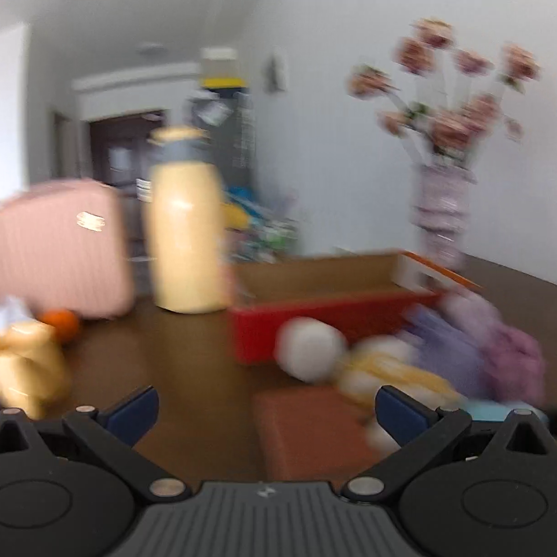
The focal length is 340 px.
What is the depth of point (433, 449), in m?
0.07
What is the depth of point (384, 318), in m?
0.39
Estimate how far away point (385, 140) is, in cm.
115.2
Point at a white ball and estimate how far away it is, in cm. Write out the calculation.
Pixel: (309, 348)
Edge pixels: (294, 377), (321, 322)
Size in the image = √((321 - 294)² + (377 - 322)²) = 61 px
Actual size ≈ 6.3 cm
Distance from the camera = focal length · actual size / size in the image = 340 · 6.3 / 61 = 35.1 cm
